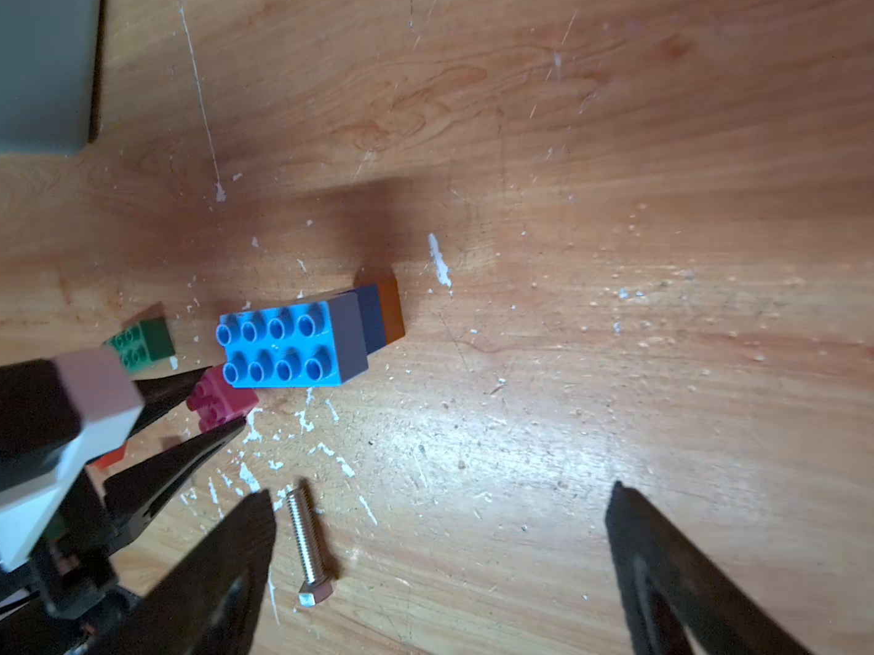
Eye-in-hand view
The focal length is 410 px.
Query: How should the gripper move laterally to back off from the green brick located at (x=143, y=343): to the right or to the left? Answer in JSON.
Result: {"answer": "right"}
Query: Tell me if the gripper is on the right or left side of the wide blue lego brick located at (x=299, y=343) as shown in the photo. Answer in JSON.
Result: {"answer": "right"}
Query: depth check: moving the wide blue lego brick located at (x=299, y=343) to the green brick located at (x=143, y=343), does it go closer to the camera or farther from it? Answer in JSON.
Result: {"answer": "farther"}
